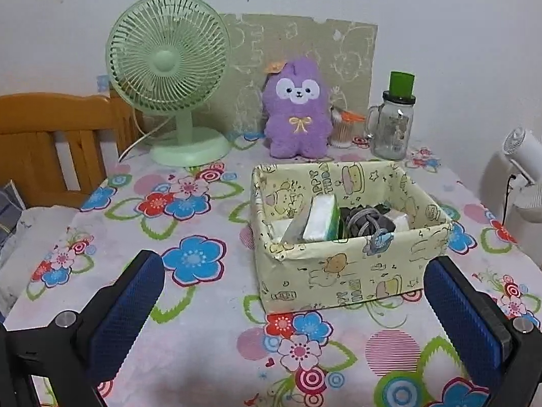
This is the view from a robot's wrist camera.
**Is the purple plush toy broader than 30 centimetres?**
No

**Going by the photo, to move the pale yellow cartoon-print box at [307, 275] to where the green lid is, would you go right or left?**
Right

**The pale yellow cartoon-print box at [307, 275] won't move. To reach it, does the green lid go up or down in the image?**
Down

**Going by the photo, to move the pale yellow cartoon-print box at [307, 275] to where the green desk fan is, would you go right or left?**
Left

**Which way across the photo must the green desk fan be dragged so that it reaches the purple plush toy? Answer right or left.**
Right

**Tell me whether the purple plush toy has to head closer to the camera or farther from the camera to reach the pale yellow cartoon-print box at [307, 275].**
Closer

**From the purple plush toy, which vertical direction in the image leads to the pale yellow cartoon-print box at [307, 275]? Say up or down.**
Down

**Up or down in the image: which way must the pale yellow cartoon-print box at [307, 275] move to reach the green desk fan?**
Up

